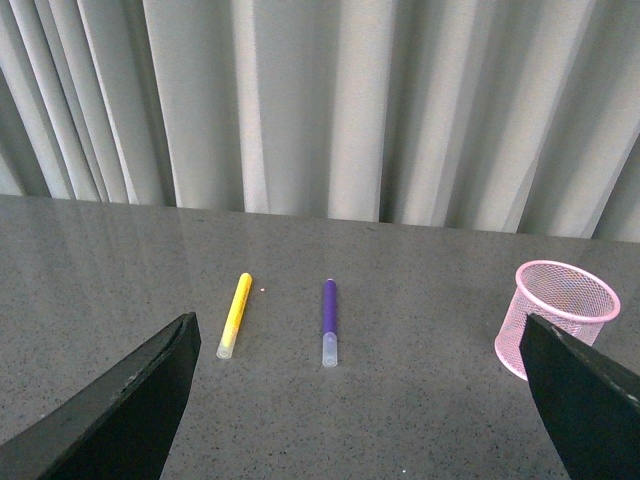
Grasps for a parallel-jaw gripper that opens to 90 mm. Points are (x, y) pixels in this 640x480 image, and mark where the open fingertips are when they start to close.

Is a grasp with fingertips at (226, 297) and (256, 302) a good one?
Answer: Yes

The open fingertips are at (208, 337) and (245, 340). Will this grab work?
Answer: No

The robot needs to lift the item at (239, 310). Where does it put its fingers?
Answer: [[223, 311], [253, 313]]

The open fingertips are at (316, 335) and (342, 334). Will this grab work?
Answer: Yes

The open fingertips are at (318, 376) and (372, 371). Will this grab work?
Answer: No

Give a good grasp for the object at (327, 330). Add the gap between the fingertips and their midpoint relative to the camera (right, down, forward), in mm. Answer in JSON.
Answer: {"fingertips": [[314, 320], [344, 322]], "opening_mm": 34, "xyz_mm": [11, 88, 463]}

